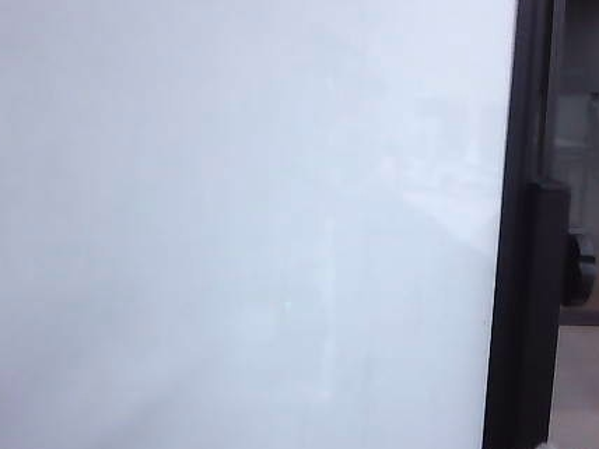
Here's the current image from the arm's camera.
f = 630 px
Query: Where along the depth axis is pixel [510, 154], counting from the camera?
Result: 384 millimeters
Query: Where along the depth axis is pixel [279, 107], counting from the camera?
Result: 382 millimeters
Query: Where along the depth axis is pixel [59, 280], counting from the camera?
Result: 402 millimeters
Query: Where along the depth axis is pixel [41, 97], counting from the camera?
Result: 384 millimeters
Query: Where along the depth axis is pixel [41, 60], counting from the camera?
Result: 380 millimeters
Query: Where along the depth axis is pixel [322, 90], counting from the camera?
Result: 381 millimeters
